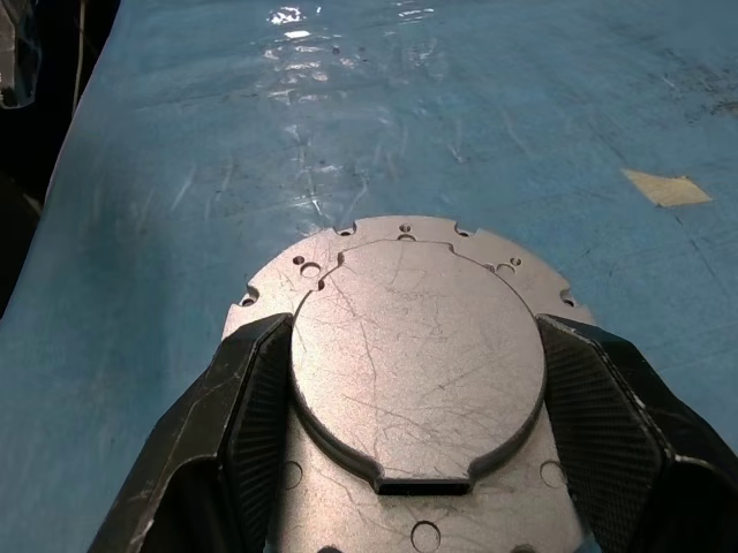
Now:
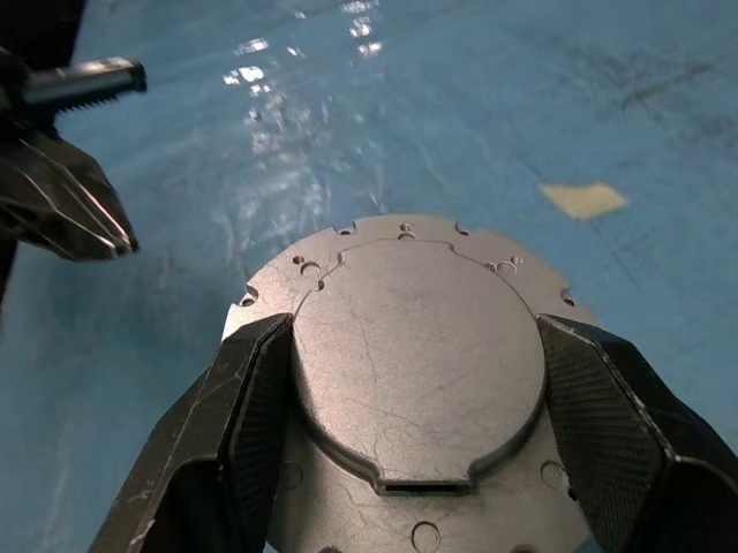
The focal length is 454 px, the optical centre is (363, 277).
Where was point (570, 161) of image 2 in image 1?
[654, 152]
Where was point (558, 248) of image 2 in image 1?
[637, 228]
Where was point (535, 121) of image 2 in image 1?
[621, 109]
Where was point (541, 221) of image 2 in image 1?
[621, 201]
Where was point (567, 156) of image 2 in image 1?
[652, 146]
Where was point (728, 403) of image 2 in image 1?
out of view
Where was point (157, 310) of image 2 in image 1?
[216, 210]
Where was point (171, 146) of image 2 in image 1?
[240, 61]
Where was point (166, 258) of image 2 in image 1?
[229, 164]
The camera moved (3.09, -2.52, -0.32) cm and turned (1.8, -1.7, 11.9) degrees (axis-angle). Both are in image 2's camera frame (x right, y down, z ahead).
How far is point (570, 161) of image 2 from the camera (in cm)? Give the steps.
Match in image 1: (654, 152)
Lens distortion: small
With the camera's turn undone = (654, 152) rotated by (-1.8, 1.7, -11.9) degrees = (639, 106)
Parallax in x = 639 - 570 = 69 px
Pixels from centre = 639 - 363 = 276 px
Depth = (focal length · move right - pixels from centre · move ahead) / parallax = (454 · 3.09 - 276 · (-0.32)) / 69 = (1402.86 - (-88.32)) / 69 = 1491.18 / 69 = 21.6 cm
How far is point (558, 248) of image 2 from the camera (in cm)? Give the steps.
Match in image 1: (637, 228)
Lens distortion: small
With the camera's turn undone = (637, 228) rotated by (-1.8, 1.7, -11.9) degrees = (639, 184)
Parallax in x = 639 - 558 = 81 px
Pixels from centre = 639 - 363 = 276 px
Depth = (focal length · move right - pixels from centre · move ahead) / parallax = (454 · 3.09 - 276 · (-0.32)) / 81 = (1402.86 - (-88.32)) / 81 = 1491.18 / 81 = 18.4 cm
